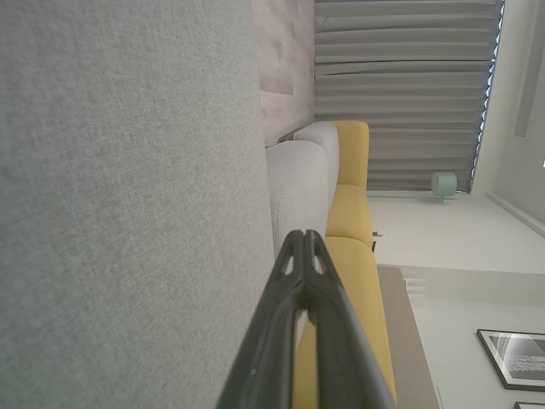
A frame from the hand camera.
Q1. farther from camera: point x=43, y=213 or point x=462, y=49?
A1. Point x=462, y=49 is the more distant one.

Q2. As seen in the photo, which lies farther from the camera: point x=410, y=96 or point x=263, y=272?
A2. Point x=410, y=96 is more distant.

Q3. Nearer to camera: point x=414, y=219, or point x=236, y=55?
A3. Point x=236, y=55 is nearer the lens.

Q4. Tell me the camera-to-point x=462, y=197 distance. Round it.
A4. Maybe 10 ft.

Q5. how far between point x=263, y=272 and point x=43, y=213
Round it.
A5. Estimated: 1 ft.

